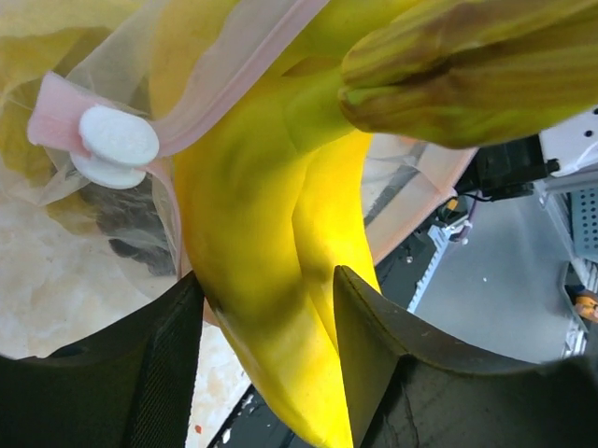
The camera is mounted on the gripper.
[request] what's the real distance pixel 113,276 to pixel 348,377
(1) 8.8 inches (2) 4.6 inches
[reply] 1
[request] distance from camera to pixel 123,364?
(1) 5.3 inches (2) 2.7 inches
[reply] 2
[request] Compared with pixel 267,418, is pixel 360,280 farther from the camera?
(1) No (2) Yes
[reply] 1
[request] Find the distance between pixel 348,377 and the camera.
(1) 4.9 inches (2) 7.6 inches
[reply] 1
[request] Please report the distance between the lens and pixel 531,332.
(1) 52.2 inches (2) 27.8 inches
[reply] 2
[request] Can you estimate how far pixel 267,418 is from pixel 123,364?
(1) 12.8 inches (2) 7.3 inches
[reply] 1
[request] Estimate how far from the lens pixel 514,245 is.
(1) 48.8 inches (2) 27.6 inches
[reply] 2
